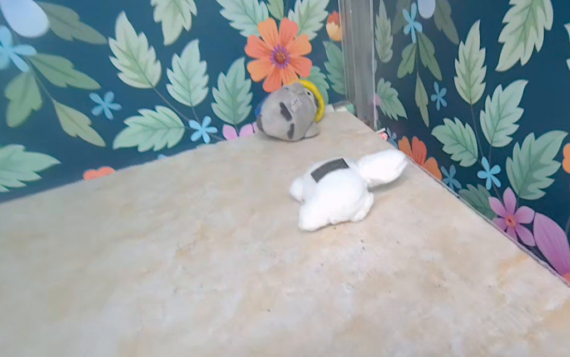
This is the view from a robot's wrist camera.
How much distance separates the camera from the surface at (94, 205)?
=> 17.3 in
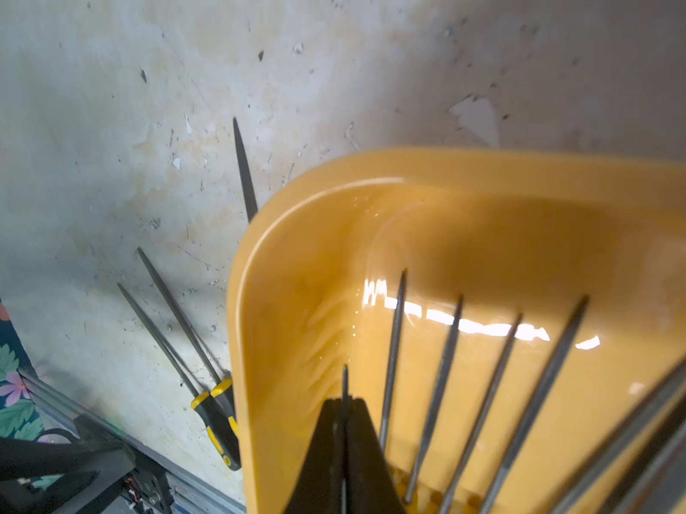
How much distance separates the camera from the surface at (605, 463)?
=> 4.5 in
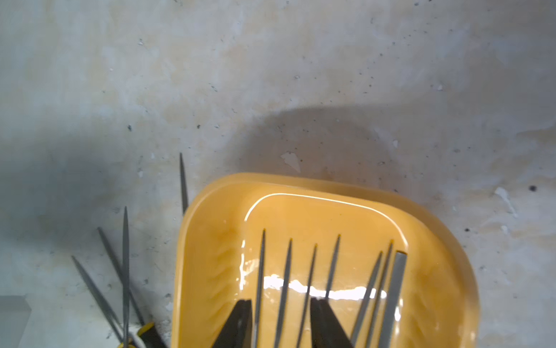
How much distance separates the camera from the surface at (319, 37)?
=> 7.5 in
